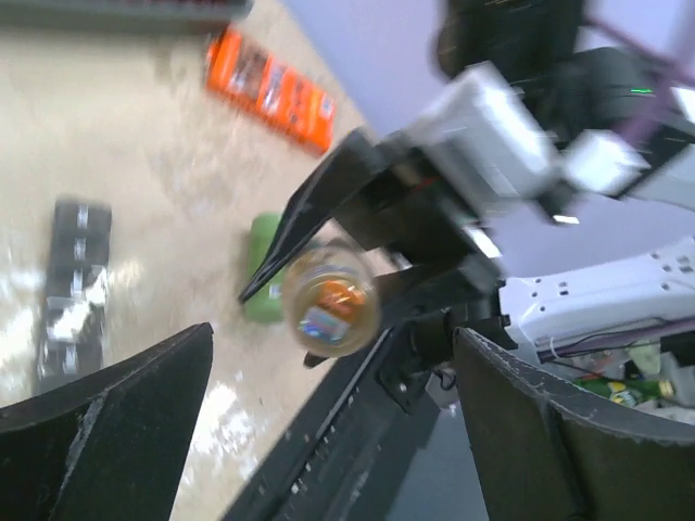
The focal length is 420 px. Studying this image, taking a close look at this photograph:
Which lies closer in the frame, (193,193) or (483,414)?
(483,414)

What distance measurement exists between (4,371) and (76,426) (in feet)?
0.966

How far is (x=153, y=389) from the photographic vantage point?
0.333 ft

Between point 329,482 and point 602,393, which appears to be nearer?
point 329,482

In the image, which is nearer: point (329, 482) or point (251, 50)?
point (329, 482)

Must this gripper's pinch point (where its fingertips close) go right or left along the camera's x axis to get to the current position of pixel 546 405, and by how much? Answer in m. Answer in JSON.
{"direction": "right", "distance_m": 0.045}

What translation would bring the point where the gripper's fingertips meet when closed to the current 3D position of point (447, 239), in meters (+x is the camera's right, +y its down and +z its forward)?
(0.054, -0.037, 0.061)

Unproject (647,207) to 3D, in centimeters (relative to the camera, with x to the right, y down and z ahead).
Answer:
(44.7, -8.6, 63.8)

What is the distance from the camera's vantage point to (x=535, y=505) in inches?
3.22

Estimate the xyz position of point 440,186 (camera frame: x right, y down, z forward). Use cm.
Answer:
(4.0, -3.7, 19.9)

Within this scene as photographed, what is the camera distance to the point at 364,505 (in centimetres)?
43.5

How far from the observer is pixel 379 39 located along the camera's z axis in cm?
68.4

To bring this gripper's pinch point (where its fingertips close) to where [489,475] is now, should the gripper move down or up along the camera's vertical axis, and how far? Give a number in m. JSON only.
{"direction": "down", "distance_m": 0.030}

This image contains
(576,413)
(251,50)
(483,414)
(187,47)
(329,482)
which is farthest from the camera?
(251,50)

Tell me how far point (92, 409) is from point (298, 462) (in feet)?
1.234

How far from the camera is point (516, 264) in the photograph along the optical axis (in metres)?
0.788

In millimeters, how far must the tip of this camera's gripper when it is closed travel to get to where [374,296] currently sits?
46

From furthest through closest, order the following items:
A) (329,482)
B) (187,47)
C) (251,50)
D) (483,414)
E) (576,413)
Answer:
(251,50) > (187,47) > (329,482) > (483,414) > (576,413)

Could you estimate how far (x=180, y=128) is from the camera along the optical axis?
0.459 m

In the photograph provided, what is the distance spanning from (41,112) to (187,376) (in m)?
0.372

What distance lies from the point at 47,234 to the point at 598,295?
49.7 centimetres

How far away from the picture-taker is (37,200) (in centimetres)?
34.1

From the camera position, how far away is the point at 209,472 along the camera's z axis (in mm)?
355

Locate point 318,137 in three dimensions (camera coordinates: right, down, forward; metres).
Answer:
(-0.049, -0.172, 0.576)

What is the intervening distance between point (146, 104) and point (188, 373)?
41.1 cm

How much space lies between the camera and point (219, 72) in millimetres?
496

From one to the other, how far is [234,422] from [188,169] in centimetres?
26.1
